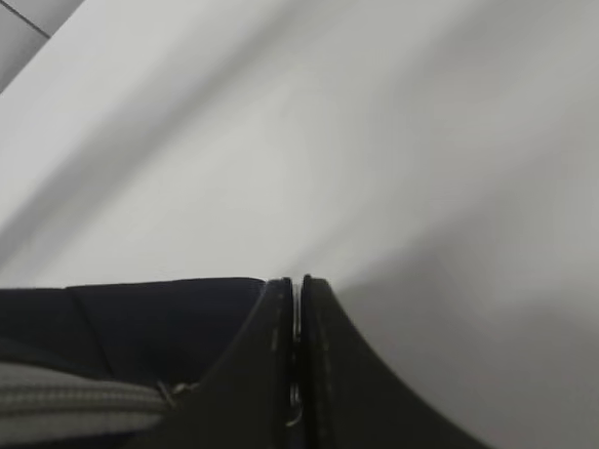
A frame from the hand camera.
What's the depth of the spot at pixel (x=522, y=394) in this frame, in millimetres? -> 202 mm
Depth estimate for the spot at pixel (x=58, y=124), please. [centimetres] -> 54.2 cm
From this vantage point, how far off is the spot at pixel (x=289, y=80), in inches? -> 14.3 in
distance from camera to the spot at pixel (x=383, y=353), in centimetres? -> 23.9 cm
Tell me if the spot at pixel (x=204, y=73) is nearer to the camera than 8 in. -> nope
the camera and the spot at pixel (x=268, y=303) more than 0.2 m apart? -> nope
